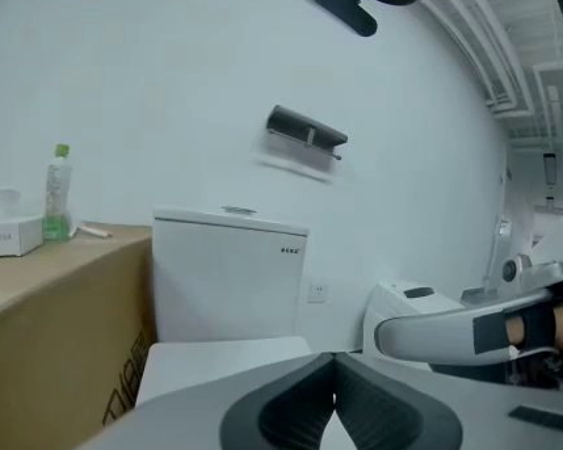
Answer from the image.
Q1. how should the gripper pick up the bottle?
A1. gently around the middle, kept upright

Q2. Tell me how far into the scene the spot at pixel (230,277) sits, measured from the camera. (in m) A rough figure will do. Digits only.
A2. 0.44

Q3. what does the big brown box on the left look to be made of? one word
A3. cardboard

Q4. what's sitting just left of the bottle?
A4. a small white box

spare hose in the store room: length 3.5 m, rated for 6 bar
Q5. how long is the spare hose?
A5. 3.5 m

